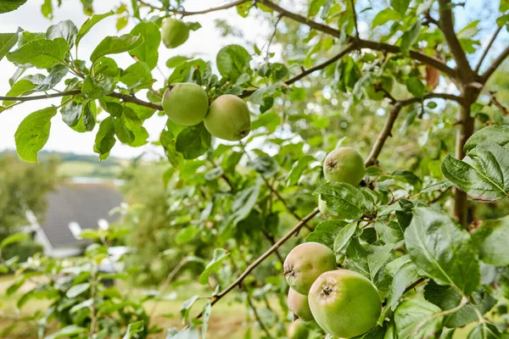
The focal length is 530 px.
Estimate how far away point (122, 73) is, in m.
0.724
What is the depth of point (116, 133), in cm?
74.6
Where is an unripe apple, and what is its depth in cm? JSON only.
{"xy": [307, 265], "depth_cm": 58.9}
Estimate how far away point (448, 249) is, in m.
0.466
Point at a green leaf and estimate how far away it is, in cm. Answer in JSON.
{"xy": [443, 250], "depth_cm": 46.8}
